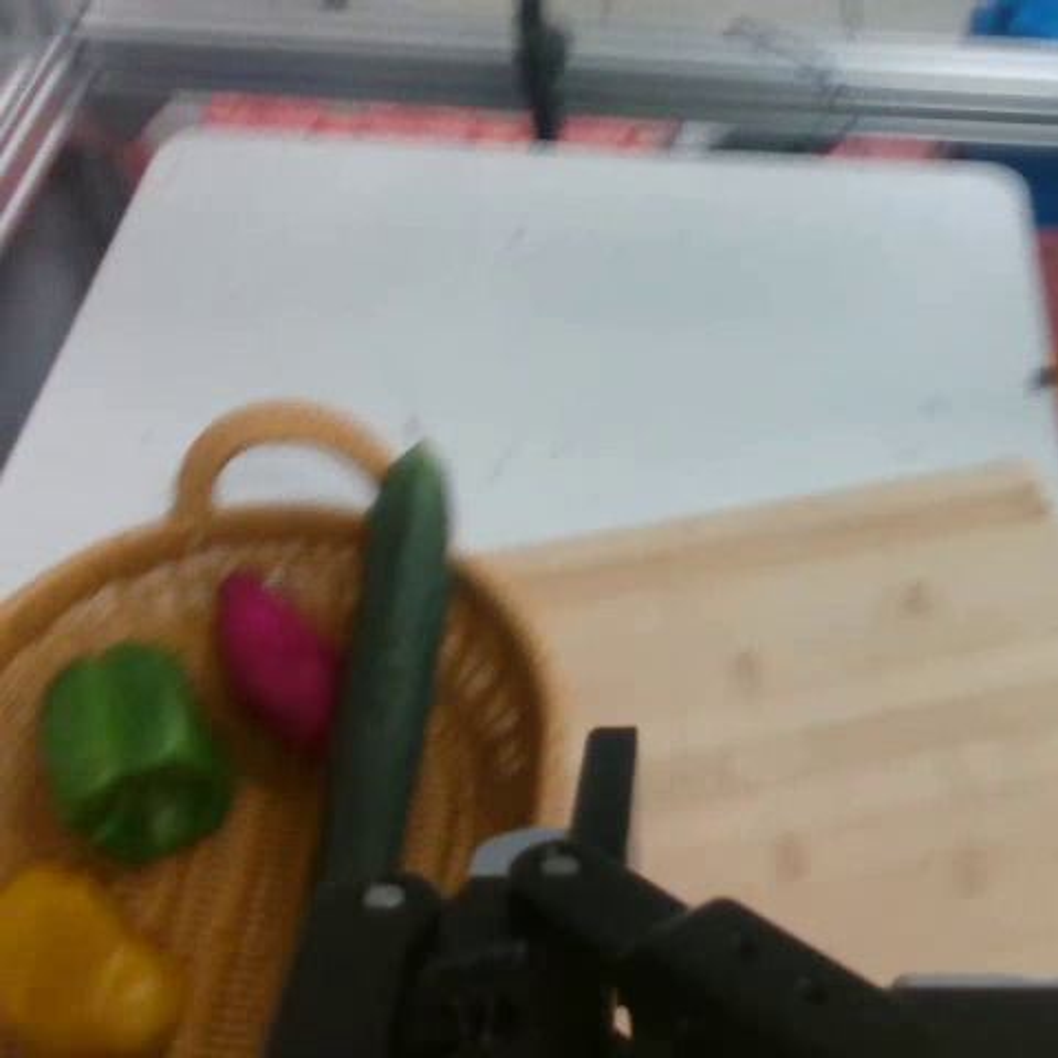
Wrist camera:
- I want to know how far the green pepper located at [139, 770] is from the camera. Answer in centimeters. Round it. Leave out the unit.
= 53
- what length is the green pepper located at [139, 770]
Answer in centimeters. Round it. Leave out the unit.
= 9
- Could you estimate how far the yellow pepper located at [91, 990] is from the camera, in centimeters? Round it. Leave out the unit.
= 49
